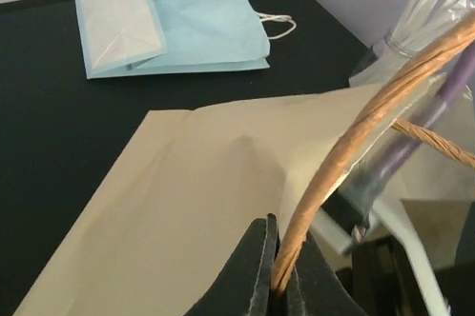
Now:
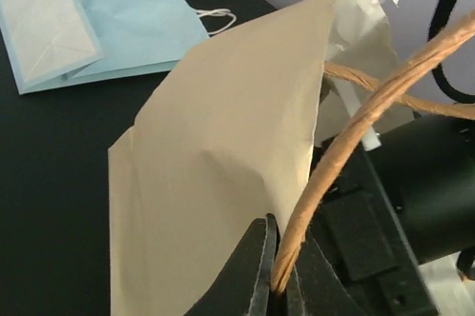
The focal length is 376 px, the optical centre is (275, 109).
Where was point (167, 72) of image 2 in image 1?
[223, 73]
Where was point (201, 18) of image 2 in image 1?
[263, 22]
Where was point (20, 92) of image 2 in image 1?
[88, 77]
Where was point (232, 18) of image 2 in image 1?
[292, 25]
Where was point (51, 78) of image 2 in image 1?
[117, 67]
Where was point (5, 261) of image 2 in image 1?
[59, 238]
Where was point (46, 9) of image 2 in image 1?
[119, 0]
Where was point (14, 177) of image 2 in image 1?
[75, 159]
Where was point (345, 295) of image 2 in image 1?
on the gripper
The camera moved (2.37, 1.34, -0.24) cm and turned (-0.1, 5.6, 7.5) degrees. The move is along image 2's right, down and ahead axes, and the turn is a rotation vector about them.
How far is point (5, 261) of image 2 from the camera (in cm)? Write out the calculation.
Same point in image 1: (59, 238)
Lens distortion: too large to triangulate
Depth by eye ≈ 34.0 cm
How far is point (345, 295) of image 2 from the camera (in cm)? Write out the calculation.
Same point in image 1: it moves with the camera, so can't triangulate
Depth by eye ≈ 5.7 cm
